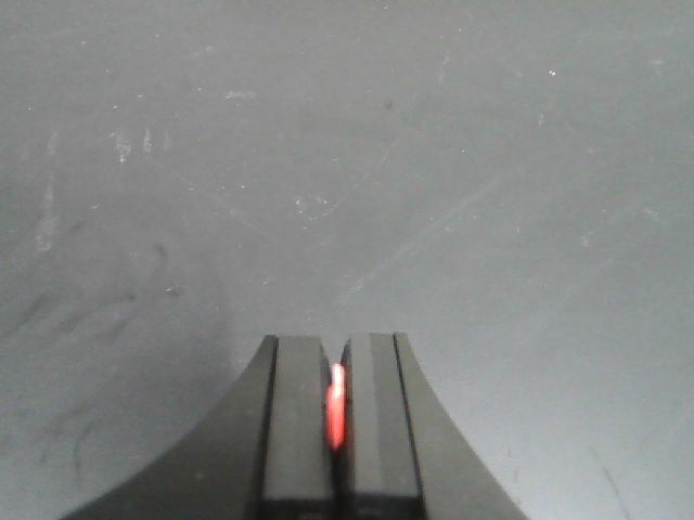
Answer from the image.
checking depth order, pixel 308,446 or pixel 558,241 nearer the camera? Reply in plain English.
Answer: Pixel 308,446 and pixel 558,241 differ in depth, and the closer of them is pixel 308,446.
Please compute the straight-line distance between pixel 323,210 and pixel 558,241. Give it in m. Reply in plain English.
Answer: distance from pixel 323,210 to pixel 558,241 is roughly 0.111m
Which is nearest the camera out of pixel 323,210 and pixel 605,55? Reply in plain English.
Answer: Of the two, pixel 323,210 and pixel 605,55, the one nearest the camera is pixel 323,210.
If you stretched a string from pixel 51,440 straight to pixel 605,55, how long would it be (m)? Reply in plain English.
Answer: The real-world distance between pixel 51,440 and pixel 605,55 is approximately 0.333m.
